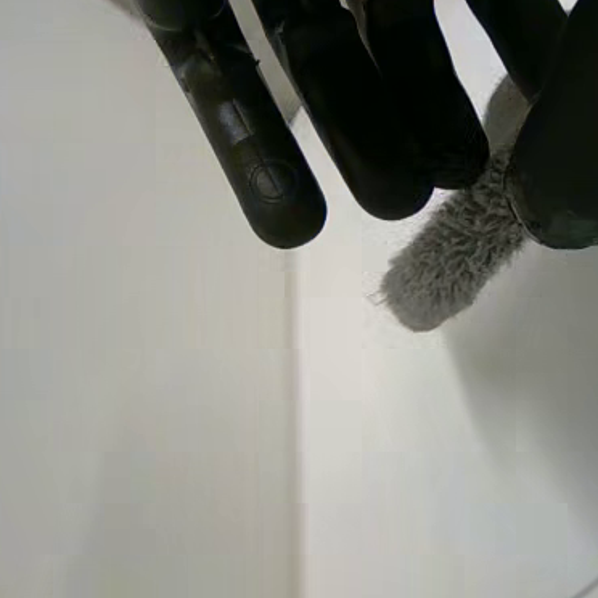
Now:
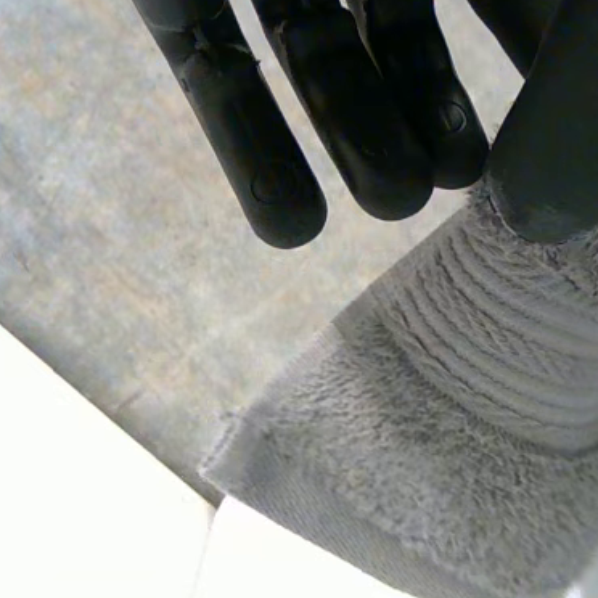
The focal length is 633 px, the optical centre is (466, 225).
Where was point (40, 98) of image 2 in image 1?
out of view
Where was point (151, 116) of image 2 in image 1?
out of view
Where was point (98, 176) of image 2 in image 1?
out of view
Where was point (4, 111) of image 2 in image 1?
out of view
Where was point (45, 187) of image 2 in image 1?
out of view
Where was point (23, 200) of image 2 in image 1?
out of view
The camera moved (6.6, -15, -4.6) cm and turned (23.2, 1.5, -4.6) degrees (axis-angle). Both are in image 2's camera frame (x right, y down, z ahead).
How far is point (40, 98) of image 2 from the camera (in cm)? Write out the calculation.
In image 1: out of view, so can't triangulate
Estimated depth: about 56.8 cm
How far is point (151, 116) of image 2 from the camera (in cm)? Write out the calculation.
In image 1: out of view, so can't triangulate
Estimated depth: about 59.1 cm
